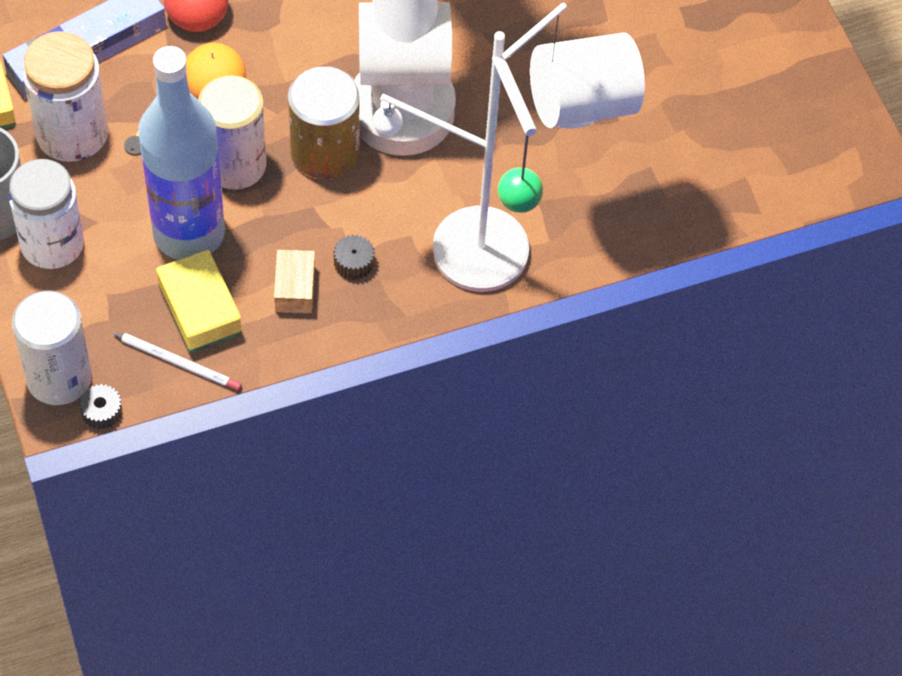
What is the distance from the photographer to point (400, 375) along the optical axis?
5.738ft

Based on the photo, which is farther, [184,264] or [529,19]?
[529,19]

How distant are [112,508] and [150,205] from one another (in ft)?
2.33

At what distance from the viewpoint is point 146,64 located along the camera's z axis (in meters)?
2.60

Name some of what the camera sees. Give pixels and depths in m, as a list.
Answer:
- jar (65, 96): 2.433 m
- gear (354, 257): 2.465 m

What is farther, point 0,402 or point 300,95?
point 0,402

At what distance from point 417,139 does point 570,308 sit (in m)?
0.79

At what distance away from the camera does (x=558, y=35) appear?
2.64m

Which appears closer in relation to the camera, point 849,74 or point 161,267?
point 161,267

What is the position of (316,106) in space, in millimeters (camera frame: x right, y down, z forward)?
(-138, -239, 2451)

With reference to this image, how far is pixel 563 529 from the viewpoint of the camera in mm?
2111

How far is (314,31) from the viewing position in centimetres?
263.3

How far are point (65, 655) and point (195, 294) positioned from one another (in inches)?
37.99

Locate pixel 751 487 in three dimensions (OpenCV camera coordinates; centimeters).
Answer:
(27.5, 13.8, 218.4)

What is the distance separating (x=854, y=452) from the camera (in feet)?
7.21

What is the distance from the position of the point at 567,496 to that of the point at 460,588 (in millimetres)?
158

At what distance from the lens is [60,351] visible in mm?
2299

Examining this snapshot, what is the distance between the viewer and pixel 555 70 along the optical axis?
2307 millimetres
